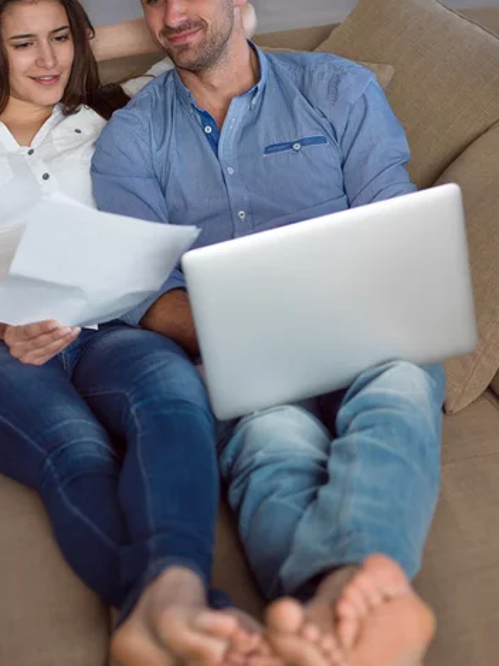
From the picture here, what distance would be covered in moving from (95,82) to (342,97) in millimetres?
495

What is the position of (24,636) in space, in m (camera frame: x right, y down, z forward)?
(-0.28, 0.38, 1.31)

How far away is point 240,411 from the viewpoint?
1446 millimetres

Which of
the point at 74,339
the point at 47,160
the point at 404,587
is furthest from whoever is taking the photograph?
the point at 47,160

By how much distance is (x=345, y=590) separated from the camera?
1116mm

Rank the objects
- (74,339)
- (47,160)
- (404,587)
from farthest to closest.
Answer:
(47,160), (74,339), (404,587)

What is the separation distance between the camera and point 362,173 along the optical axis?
1.84m

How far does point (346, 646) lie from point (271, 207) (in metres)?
0.95

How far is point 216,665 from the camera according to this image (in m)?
1.09

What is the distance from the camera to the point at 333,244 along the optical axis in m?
1.32

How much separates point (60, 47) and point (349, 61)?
1.77 feet

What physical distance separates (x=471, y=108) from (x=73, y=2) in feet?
2.54

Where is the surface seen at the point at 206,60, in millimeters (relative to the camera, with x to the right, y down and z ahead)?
(-78, -492, 1886)

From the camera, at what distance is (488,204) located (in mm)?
1782

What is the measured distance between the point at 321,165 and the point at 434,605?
85 cm

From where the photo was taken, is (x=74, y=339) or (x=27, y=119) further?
(x=27, y=119)

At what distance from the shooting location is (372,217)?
1321 mm

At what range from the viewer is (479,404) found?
5.66ft

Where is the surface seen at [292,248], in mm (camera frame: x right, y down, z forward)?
(54, -105, 1304)

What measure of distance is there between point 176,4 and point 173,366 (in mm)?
704

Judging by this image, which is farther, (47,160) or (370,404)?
(47,160)

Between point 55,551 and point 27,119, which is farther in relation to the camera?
point 27,119

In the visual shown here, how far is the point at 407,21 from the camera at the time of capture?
212 centimetres
